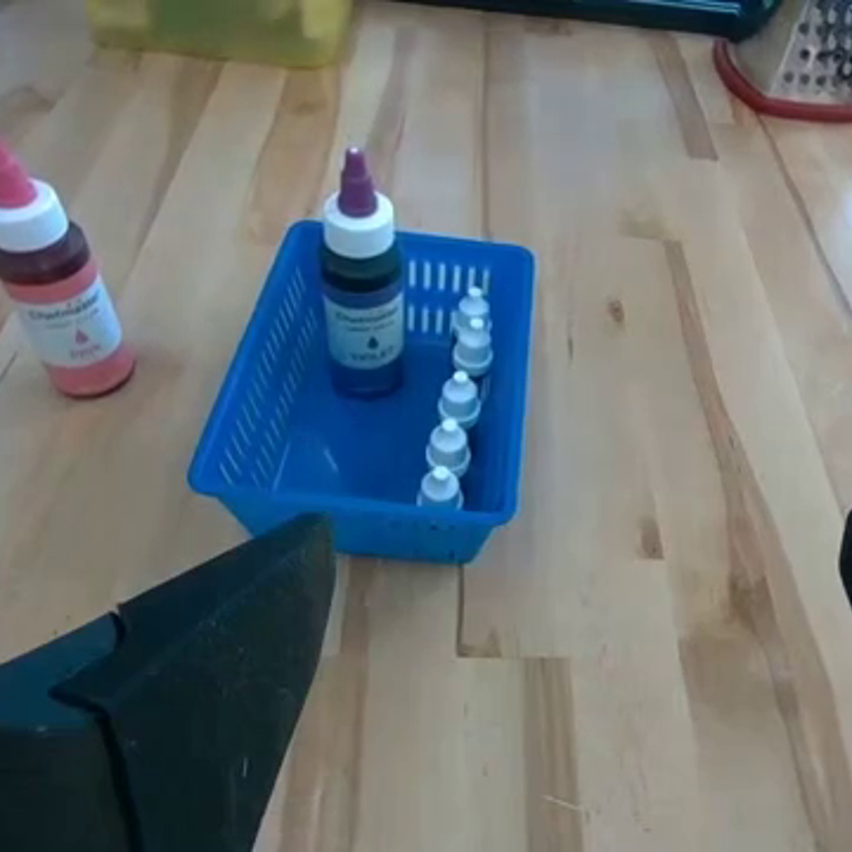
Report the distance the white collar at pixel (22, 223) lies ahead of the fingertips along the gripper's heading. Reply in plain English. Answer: The gripper's remaining advance to be level with the white collar at pixel (22, 223) is 19.3 centimeters.
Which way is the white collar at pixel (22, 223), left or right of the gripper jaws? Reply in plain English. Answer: In this image, the white collar at pixel (22, 223) sits on the gripper's left.
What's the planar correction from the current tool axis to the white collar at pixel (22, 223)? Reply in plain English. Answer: The in-plane displacement from the gripper axis to the white collar at pixel (22, 223) amounts to 19.9 centimeters left and 2.6 centimeters up.
